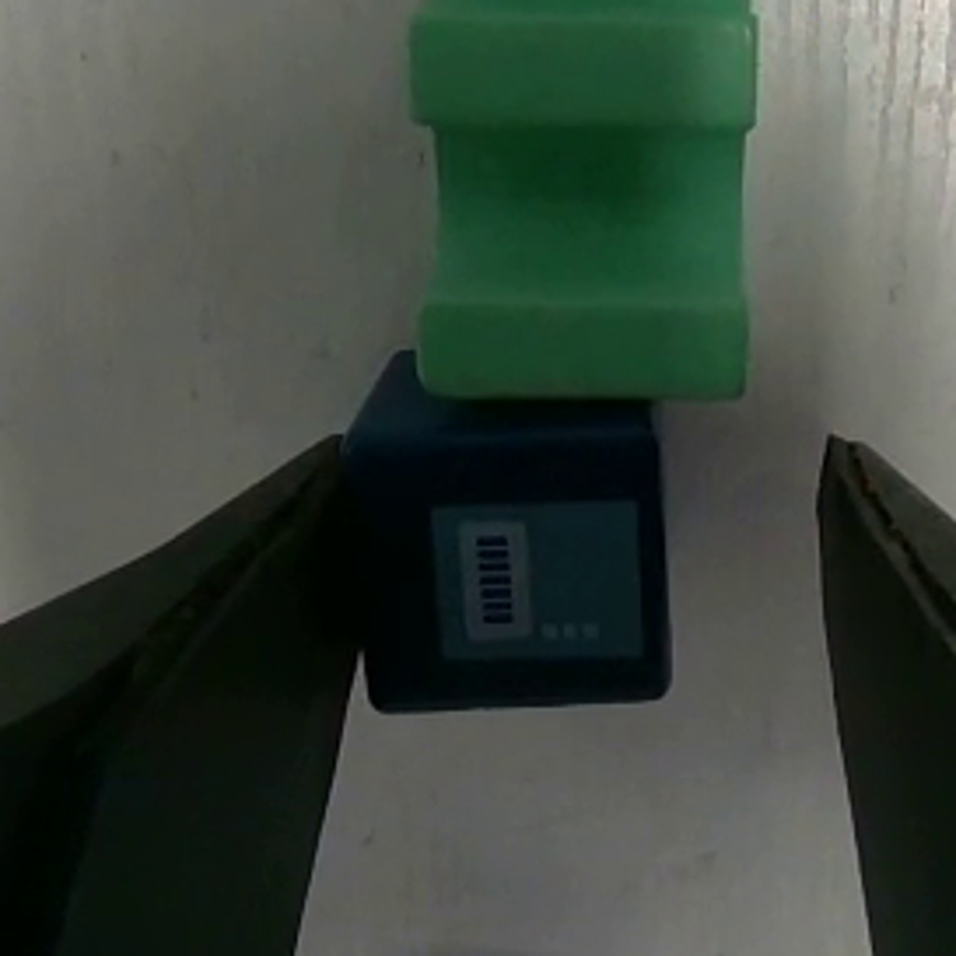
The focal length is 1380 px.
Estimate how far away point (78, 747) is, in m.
0.075
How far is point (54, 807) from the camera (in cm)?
7.1
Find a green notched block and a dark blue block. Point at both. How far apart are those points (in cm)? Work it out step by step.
Green notched block: at (586, 40), depth: about 11.9 cm
Dark blue block: at (506, 513), depth: about 12.4 cm
Offset across the image: about 4.2 cm
Depth offset = 12.4 - 11.9 = 0.5 cm
Straight-line distance = sqrt(offset across the image^2 + depth offset^2) = sqrt(4.2^2 + 0.5^2) = 4.2 cm
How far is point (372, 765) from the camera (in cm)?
16.9
